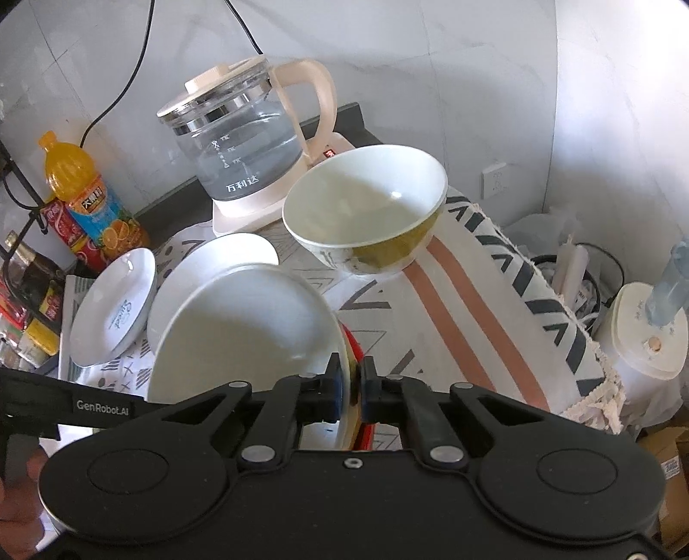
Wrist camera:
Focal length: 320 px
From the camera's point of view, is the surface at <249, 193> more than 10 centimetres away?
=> yes
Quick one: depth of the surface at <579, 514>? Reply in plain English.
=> Roughly 3.2 centimetres.
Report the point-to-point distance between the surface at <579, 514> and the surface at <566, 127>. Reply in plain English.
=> Close to 92.7 centimetres.
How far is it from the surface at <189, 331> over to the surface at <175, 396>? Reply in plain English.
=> Looks like 4.2 centimetres.
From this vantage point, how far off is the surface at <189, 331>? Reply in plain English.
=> 18.0 centimetres, roughly.
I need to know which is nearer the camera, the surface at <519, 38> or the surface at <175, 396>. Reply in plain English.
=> Going with the surface at <175, 396>.
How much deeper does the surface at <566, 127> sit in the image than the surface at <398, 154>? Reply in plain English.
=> Something like 33.2 centimetres.
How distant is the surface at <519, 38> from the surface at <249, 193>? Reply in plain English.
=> Looks like 65.9 centimetres.
